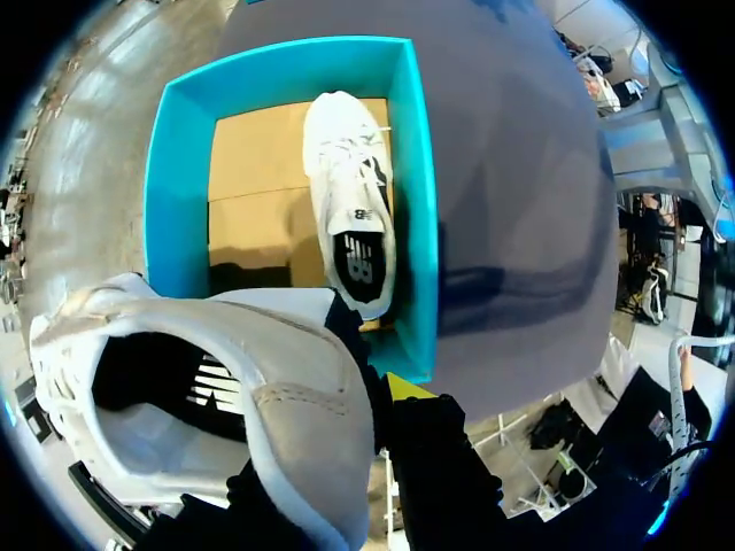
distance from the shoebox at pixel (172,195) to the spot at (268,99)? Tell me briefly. I get 0.194 m.
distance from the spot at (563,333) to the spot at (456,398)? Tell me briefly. I get 0.285 m.
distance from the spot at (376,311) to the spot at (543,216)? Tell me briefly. I get 0.372 m.
